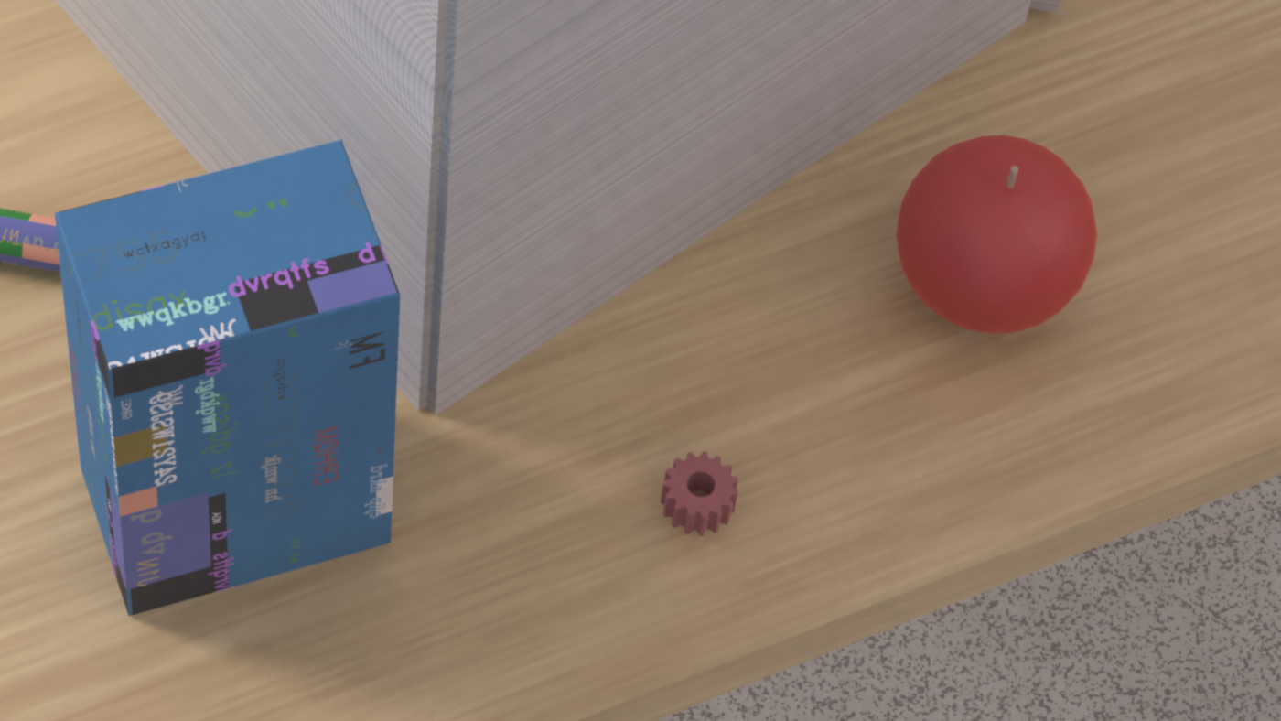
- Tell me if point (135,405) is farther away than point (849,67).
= No
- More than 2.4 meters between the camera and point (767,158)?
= No
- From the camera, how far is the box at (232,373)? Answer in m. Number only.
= 1.2
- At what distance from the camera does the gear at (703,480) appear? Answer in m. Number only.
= 1.4
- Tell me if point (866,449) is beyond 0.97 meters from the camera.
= Yes
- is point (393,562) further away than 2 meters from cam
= No
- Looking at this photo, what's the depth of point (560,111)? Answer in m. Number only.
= 1.3
